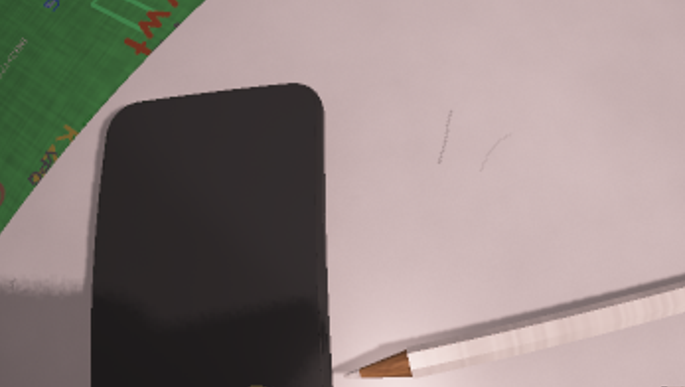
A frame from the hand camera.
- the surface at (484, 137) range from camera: 19.4cm
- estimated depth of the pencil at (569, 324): 16.2cm
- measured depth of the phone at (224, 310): 17.8cm
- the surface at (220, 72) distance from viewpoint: 21.6cm
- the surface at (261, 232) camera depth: 18.5cm
